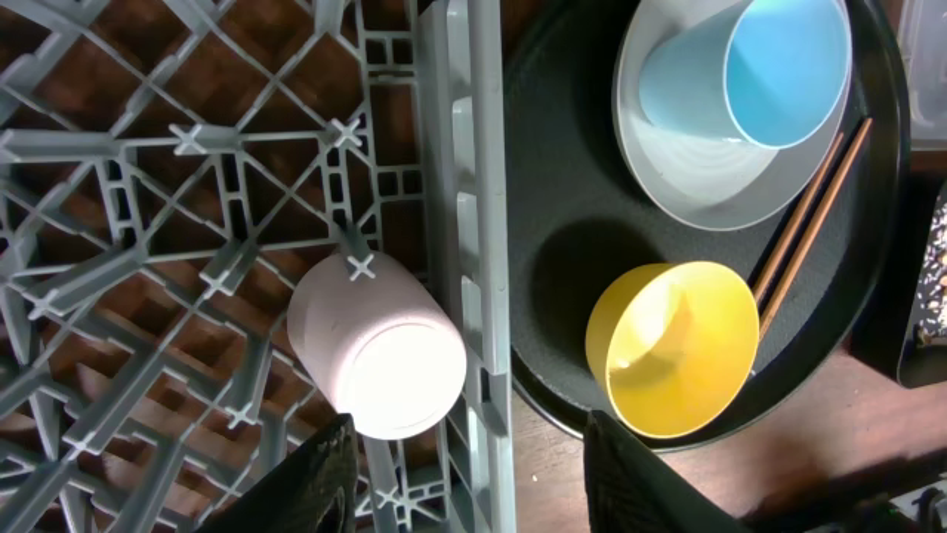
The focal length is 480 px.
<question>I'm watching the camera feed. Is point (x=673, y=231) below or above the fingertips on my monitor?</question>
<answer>Above</answer>
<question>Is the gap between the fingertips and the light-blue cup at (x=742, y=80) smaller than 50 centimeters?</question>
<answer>Yes</answer>
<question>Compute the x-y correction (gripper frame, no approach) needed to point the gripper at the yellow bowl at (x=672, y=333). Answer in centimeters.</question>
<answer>14.8 centimeters to the right, 13.0 centimeters down</answer>
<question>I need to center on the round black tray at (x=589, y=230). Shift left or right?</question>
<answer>Right</answer>
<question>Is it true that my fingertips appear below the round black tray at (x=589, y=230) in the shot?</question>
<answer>Yes</answer>
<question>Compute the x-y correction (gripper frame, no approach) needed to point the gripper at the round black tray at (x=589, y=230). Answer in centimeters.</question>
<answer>7.7 centimeters to the right, 4.7 centimeters down</answer>
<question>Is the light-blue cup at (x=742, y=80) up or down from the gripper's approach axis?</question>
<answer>Up</answer>
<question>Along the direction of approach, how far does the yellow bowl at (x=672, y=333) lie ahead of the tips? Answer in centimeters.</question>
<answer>22.9 centimeters</answer>
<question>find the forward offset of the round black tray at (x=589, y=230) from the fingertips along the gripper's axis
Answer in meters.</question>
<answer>0.229 meters</answer>
